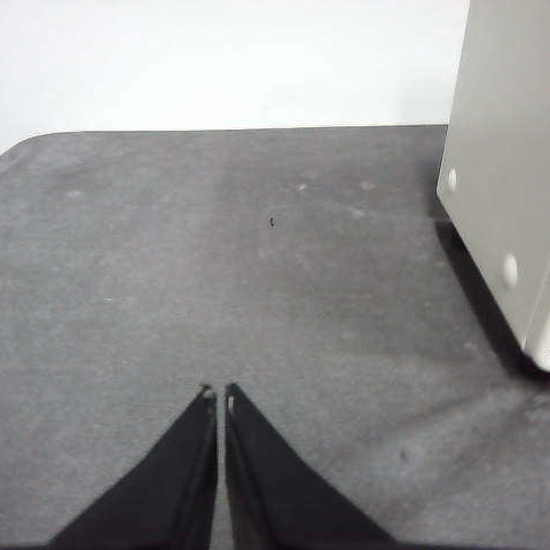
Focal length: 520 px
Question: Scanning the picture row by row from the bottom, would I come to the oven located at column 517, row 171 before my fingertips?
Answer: No.

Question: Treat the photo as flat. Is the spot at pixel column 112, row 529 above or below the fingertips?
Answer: The spot at pixel column 112, row 529 appears below the fingertips in the photo.

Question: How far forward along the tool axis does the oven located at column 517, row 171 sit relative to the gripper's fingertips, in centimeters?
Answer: 17.3 cm.

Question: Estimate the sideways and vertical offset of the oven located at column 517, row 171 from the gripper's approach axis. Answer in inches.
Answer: Move 6.1 in right and 1.0 in up.

